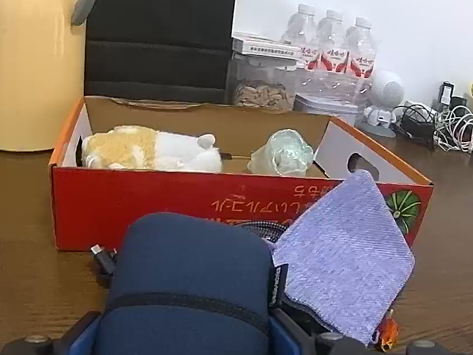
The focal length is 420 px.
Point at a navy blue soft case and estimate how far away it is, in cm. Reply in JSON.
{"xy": [189, 305], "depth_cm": 12.5}
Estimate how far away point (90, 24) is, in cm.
58.0
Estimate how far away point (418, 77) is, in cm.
82.0
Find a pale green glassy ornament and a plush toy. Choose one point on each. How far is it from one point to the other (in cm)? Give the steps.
Pale green glassy ornament: at (287, 152), depth ~ 43.6 cm
Plush toy: at (154, 149), depth ~ 40.3 cm
Gap in the image plane ~ 13.7 cm
Depth gap = 43.6 - 40.3 = 3.3 cm
Distance = sqrt(gap in the image plane**2 + depth gap**2) = sqrt(13.7**2 + 3.3**2) = 14.1 cm
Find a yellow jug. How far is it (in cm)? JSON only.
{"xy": [35, 33], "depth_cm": 43.7}
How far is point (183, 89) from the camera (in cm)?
64.3
